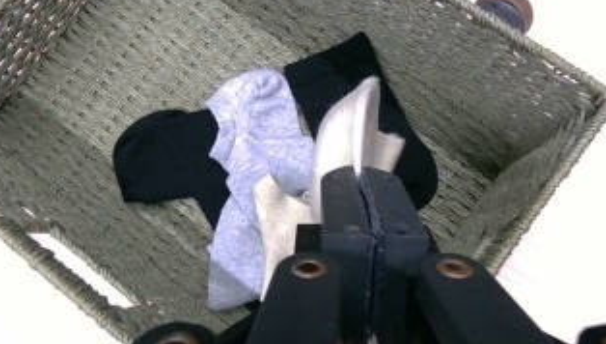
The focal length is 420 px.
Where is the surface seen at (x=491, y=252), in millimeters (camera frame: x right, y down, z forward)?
(98, 42, 214)

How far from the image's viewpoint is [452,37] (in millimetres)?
257

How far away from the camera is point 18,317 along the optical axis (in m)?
0.355

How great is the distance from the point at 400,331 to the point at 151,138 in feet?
0.997

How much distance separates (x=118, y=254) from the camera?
0.321 metres

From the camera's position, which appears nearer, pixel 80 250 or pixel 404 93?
pixel 80 250

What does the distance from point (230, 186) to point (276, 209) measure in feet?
0.143

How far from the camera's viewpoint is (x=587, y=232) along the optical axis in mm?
314

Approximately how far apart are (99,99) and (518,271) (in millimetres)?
373

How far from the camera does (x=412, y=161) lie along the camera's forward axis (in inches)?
12.67

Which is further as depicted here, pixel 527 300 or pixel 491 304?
pixel 527 300

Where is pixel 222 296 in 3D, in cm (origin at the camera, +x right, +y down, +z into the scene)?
(-5.9, 9.2, 31.2)

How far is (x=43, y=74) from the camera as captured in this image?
0.375m

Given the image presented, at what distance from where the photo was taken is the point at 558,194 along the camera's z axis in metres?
0.321

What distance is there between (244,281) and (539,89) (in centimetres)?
23.6

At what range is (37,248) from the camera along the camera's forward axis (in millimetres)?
244

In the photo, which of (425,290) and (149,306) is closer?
(425,290)

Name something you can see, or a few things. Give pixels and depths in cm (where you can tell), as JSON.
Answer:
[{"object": "cream sock", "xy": [348, 142]}, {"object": "grey sock", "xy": [259, 132], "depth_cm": 33.3}]
